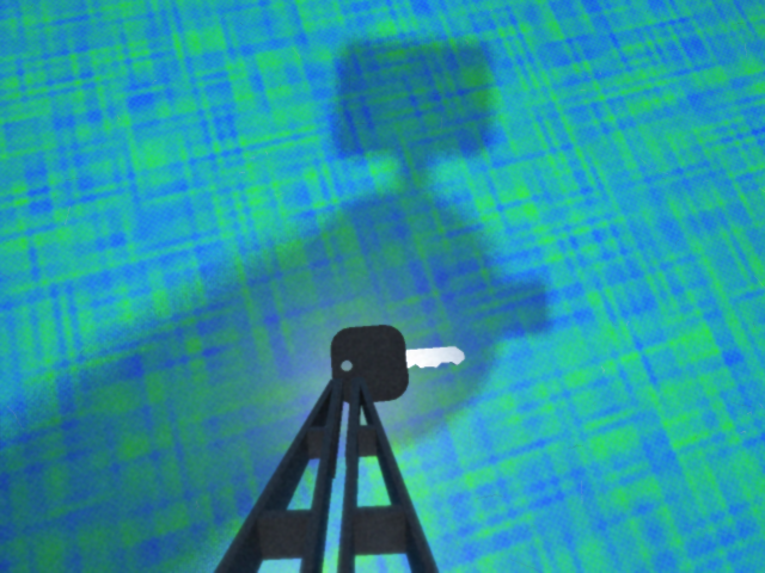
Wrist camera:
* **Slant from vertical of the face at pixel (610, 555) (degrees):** 90
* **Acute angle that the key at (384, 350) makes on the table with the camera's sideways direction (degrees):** 5
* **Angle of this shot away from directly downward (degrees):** 15
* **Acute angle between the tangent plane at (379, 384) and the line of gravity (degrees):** 90
